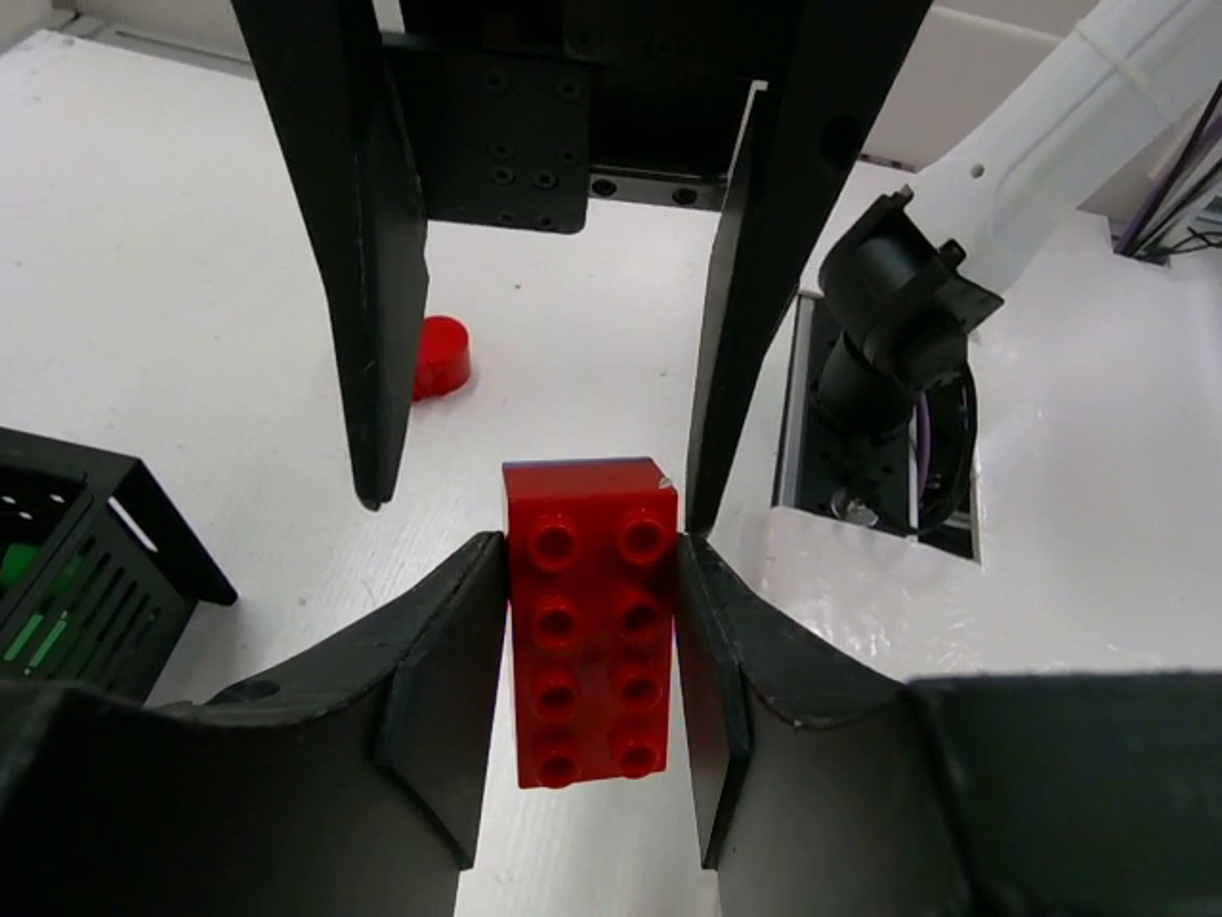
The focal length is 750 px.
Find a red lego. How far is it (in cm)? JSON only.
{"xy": [592, 524], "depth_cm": 13.9}
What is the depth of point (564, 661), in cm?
14.7
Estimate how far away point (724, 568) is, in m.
0.12
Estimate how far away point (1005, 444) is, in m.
0.51
